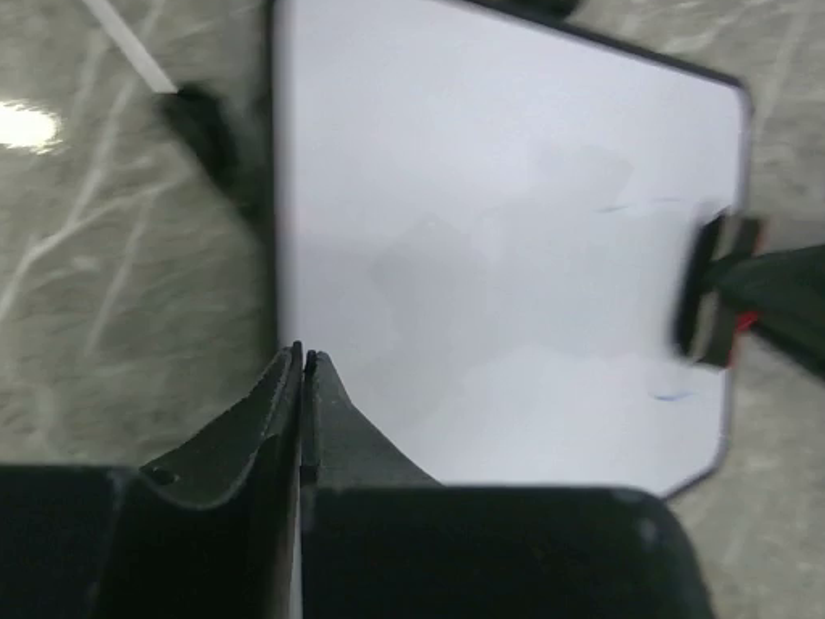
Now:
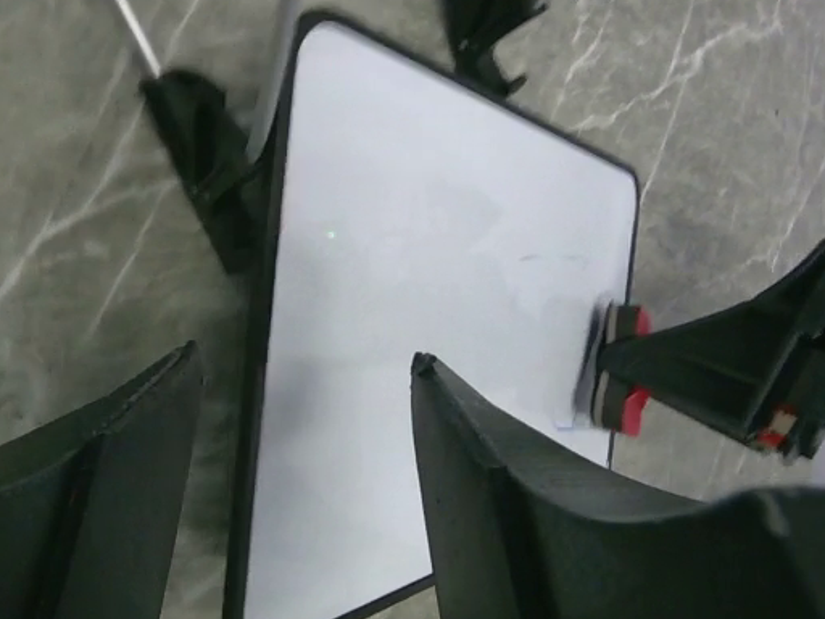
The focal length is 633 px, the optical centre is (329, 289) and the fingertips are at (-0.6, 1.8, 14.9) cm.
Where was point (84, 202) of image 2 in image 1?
[68, 218]
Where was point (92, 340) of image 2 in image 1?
[94, 353]
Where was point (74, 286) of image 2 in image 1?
[68, 302]
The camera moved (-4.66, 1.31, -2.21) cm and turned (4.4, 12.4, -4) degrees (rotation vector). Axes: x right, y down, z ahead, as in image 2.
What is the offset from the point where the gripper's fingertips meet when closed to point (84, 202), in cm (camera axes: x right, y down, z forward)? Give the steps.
In image 1: (68, 218)
Lens distortion: small
With the camera's turn undone = (68, 218) rotated by (-4.4, -12.4, 4) degrees = (-103, 236)
Disparity in x = -103 - 84 = -187 px
Pixels from centre = -103 - 329 = -432 px
Depth = (focal length * move right - pixels from centre * move ahead) / disparity = (633 * (-4.66) - (-432) * (-2.21)) / (-187) = (-2949.78 - 954.72) / (-187) = -3904.5 / (-187) = 20.9 cm
Right of the camera = (x - centre x) * depth / focal length = (84 - 329) * 20.9 / 633 = -8.1 cm
Down from the camera = (y - centre y) * depth / focal length = (202 - 289) * 20.9 / 633 = -2.9 cm
Offset = (right, down, depth) - fingertips = (-8.1, -2.9, 20.9) - (-0.6, 1.8, 14.9) = (-7.5, -4.7, 6.0) cm
Between the fingers? no
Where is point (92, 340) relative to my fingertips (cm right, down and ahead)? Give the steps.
In image 1: (94, 353)
Lens distortion: small
With the camera's turn undone = (94, 353) rotated by (-4.4, -12.4, 4) degrees = (-89, 389)
Disparity in x = -89 - 92 = -181 px
Pixels from centre = -89 - 329 = -418 px
Depth = (focal length * move right - pixels from centre * move ahead) / disparity = (633 * (-4.66) - (-418) * (-2.21)) / (-181) = (-2949.78 - 923.78) / (-181) = -3873.56 / (-181) = 21.4 cm
Right of the camera = (x - centre x) * depth / focal length = (92 - 329) * 21.4 / 633 = -8.0 cm
Down from the camera = (y - centre y) * depth / focal length = (340 - 289) * 21.4 / 633 = 1.7 cm
Offset = (right, down, depth) - fingertips = (-8.0, 1.7, 21.4) - (-0.6, 1.8, 14.9) = (-7.4, -0.1, 6.5) cm
Between the fingers? no
